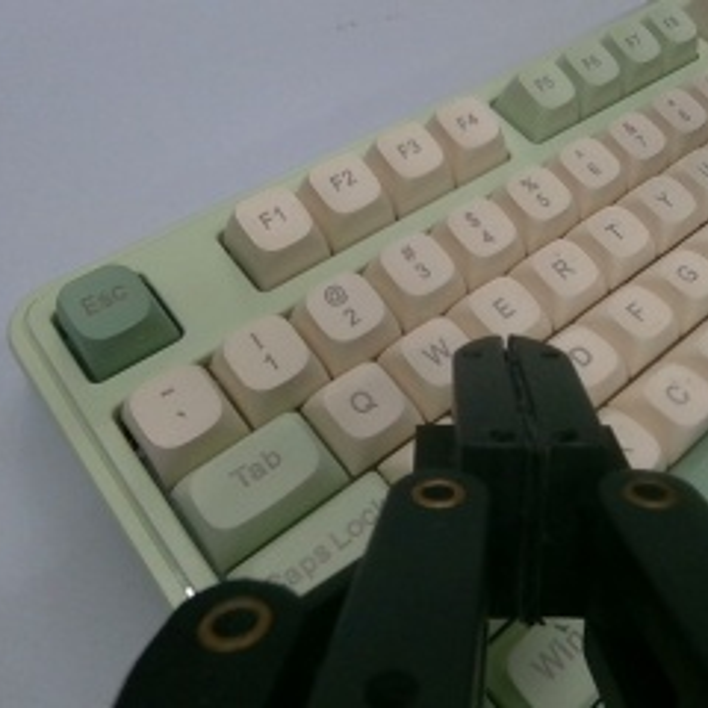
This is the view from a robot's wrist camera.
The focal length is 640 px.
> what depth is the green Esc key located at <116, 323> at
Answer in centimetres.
12.3 cm
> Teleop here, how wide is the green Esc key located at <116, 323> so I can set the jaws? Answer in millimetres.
17 mm
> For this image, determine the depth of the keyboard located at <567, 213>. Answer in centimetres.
15.6 cm
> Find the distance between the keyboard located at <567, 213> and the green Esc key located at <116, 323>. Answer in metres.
0.103 m
